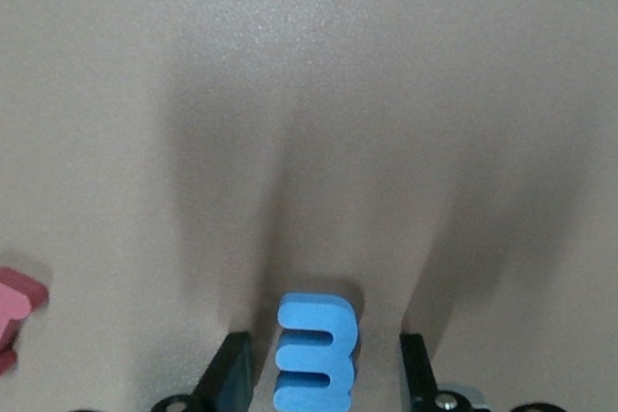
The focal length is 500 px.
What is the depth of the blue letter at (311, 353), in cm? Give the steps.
Real size ≈ 2.3 cm
Edges: (277, 352), (351, 356)
Size in pixels = sqrt((351 - 277)^2 + (356 - 352)^2) = 74 px
Distance = focal length * real size / size in pixels = 500 * 2.3 / 74 = 15.5 cm
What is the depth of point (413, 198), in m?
0.150
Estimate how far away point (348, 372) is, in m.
0.153
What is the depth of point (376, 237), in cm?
15.2
